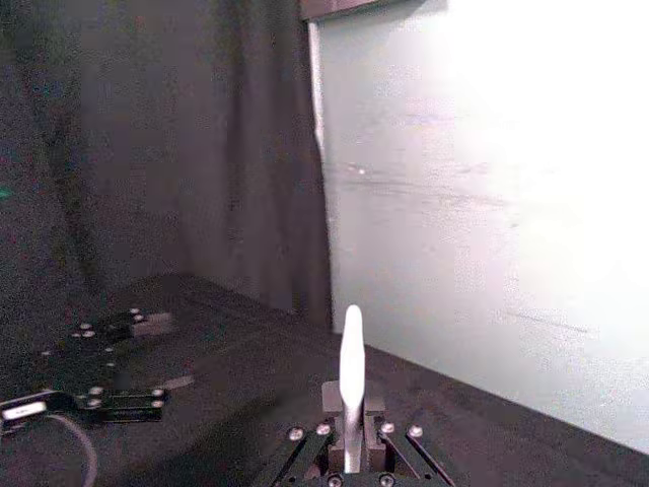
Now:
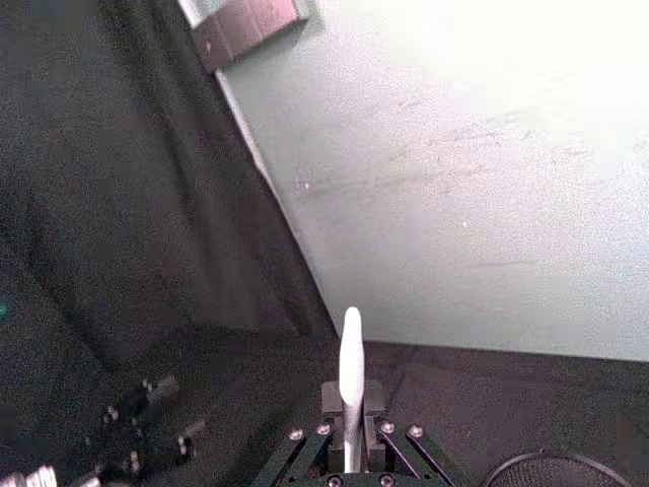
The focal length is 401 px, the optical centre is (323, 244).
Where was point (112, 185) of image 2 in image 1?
[164, 98]
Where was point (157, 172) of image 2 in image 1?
[214, 103]
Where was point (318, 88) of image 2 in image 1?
[413, 73]
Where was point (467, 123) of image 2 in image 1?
[565, 159]
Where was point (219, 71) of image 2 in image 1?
[314, 24]
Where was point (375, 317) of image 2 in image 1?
[380, 332]
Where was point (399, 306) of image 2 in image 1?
[409, 329]
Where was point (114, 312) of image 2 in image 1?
[118, 230]
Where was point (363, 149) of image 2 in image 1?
[436, 152]
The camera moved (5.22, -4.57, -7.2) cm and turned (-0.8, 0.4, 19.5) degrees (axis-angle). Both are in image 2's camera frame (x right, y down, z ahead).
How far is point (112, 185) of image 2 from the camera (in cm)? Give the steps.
Same point in image 1: (164, 98)
Lens distortion: small
Without the rotation = (164, 98) rotated by (0.8, -0.4, -19.5) degrees = (119, 154)
Parallax in y = 154 - 185 = -31 px
Pixels from centre = 154 - 244 = -90 px
Depth = (focal length × move down - pixels from centre × move ahead) / parallax = (401 × (-4.57) - (-90) × (-7.2)) / (-31) = (-1832.57 - 648) / (-31) = -2480.57 / (-31) = 80.0 cm
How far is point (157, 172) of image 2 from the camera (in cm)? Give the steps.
Same point in image 1: (214, 103)
Lens distortion: small
Without the rotation = (214, 103) rotated by (0.8, -0.4, -19.5) degrees = (168, 142)
Parallax in y = 142 - 172 = -30 px
Pixels from centre = 142 - 244 = -102 px
Depth = (focal length × move down - pixels from centre × move ahead) / parallax = (401 × (-4.57) - (-102) × (-7.2)) / (-30) = (-1832.57 - 734.4) / (-30) = -2566.97 / (-30) = 85.6 cm
